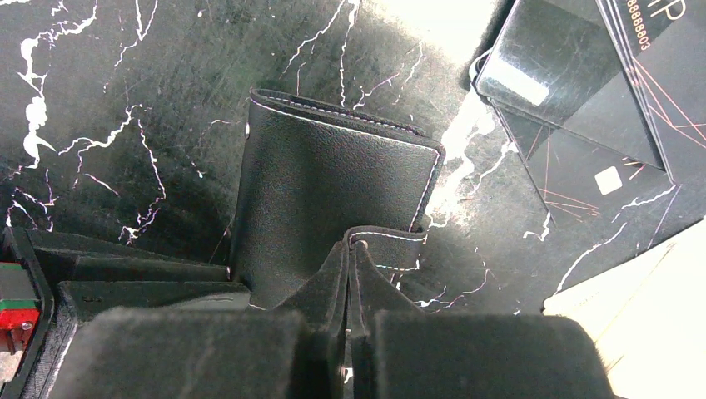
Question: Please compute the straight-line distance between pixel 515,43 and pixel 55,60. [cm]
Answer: 18.1 cm

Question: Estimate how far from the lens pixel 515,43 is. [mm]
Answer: 127 mm

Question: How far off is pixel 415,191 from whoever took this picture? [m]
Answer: 0.154 m

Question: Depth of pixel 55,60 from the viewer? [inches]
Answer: 5.8 in

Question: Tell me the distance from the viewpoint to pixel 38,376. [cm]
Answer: 10.1 cm

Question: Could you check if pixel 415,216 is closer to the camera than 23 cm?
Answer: yes

